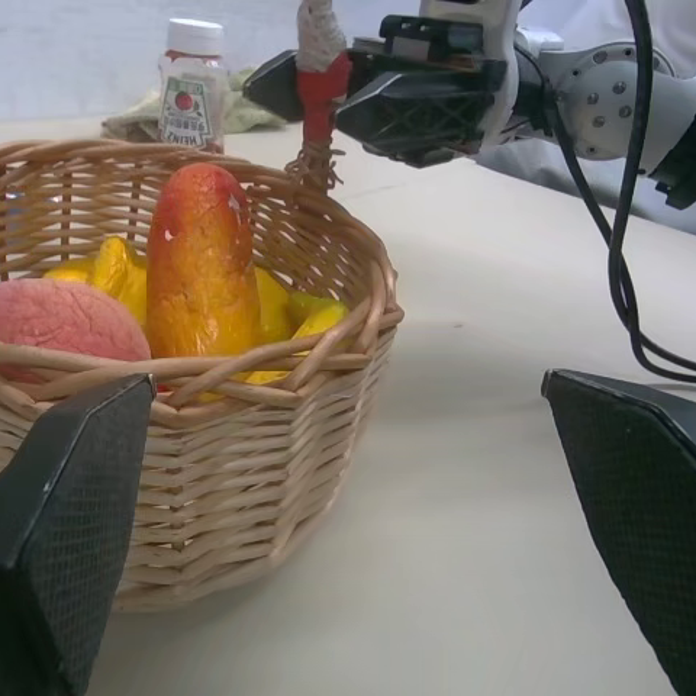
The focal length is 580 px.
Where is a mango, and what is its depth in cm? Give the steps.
Position in the image: (203, 297)
Opposite edges: (148, 261), (251, 258)
Size in pixels = √((251 − 148)² + (261 − 258)²) = 103 px
Physical size ≈ 4.1 cm
Distance = focal length × physical size ÷ size in pixels = 580 × 4.1 ÷ 103 = 23.1 cm
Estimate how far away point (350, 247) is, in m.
0.236
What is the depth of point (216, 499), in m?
0.159
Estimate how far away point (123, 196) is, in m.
0.291
